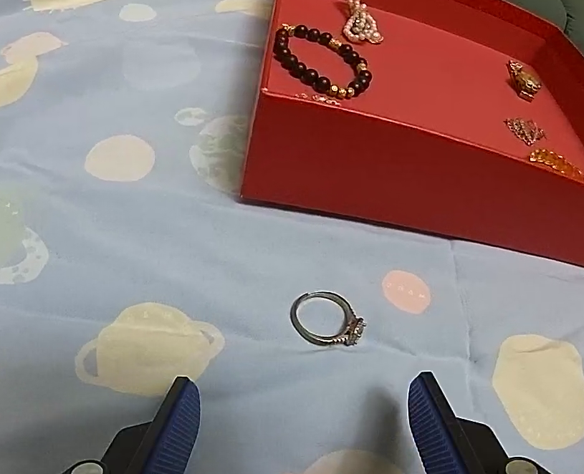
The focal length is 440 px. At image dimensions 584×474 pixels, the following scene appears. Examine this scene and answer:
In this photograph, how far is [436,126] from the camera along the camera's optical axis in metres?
0.232

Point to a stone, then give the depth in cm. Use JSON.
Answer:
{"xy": [327, 318], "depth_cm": 14.7}

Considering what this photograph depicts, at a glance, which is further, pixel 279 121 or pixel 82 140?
pixel 82 140

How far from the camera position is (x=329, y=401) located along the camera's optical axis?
0.128m

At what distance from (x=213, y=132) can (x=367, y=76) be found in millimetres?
98

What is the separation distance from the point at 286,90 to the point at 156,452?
0.597 ft

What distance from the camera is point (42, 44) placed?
0.215 meters

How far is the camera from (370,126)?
5.37 inches

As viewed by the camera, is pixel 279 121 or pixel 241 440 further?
pixel 279 121

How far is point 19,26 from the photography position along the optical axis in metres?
0.226

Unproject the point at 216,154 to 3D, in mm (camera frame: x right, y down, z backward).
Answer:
(-32, -35, -184)

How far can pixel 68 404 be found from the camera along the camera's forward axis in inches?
4.33

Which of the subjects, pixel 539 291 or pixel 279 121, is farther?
pixel 539 291

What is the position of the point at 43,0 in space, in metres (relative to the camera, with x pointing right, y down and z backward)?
(-0.173, -0.169, -0.243)

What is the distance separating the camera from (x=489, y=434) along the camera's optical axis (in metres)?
0.085

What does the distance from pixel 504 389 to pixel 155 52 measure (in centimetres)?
23.1

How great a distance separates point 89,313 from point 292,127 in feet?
0.286

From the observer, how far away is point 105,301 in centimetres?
13.3
